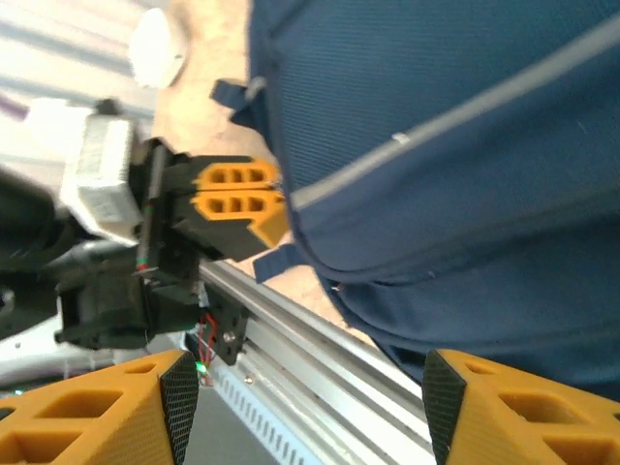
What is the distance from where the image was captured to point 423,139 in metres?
0.139

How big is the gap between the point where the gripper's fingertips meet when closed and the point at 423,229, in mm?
73

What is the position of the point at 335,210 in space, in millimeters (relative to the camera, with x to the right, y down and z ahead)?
(12, -8, 166)

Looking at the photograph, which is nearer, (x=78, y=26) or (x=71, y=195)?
(x=71, y=195)

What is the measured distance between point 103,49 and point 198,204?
21.61 inches

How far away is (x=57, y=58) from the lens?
576 millimetres

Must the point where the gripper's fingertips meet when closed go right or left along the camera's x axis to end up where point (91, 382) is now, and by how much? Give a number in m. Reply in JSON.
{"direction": "left", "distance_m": 0.043}

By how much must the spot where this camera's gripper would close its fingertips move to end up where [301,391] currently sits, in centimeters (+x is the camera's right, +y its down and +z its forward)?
(-0.6, 11.4, 25.4)

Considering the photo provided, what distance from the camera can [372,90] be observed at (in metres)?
0.169

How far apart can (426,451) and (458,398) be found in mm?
221

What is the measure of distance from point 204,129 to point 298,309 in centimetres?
28.0

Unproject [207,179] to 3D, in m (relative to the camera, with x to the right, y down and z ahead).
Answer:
(-0.060, -0.030, 0.229)

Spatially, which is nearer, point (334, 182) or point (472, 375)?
point (472, 375)

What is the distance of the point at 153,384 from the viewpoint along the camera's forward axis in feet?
0.238

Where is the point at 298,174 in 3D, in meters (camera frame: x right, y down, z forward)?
(-0.004, -0.028, 0.190)

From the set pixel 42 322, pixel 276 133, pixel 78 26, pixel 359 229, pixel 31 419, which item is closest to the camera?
pixel 31 419

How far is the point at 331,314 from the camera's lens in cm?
32.2

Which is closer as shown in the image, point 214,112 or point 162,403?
point 162,403

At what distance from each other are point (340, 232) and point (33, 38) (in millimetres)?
630

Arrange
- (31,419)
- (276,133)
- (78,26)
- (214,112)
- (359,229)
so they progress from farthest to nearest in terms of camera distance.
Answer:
(78,26), (214,112), (276,133), (359,229), (31,419)

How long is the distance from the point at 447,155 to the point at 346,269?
6.3 cm

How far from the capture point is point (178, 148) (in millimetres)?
554

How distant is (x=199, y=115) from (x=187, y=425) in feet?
1.570

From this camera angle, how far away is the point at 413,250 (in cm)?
14.6

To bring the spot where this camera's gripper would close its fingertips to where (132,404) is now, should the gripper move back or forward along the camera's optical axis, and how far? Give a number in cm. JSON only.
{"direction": "back", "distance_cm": 2.8}

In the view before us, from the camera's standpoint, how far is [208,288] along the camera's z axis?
45.6 centimetres

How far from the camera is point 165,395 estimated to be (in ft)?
0.251
